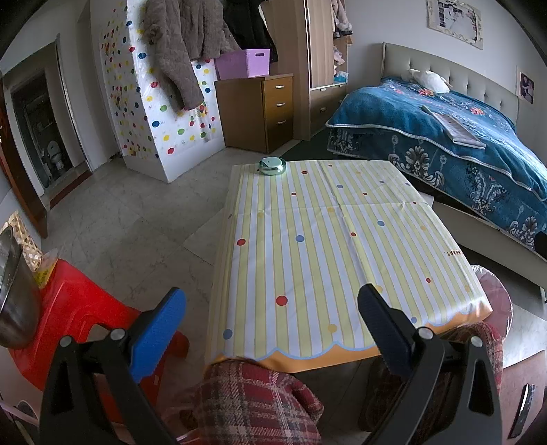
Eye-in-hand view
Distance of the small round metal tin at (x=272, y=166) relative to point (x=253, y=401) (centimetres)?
46.2 cm

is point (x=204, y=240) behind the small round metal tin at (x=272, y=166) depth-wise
yes

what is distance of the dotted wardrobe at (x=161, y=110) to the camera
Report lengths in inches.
43.1 in

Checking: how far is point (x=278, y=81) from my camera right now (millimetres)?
1274 mm

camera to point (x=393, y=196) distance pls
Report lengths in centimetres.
42.7 cm

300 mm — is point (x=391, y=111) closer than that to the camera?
no

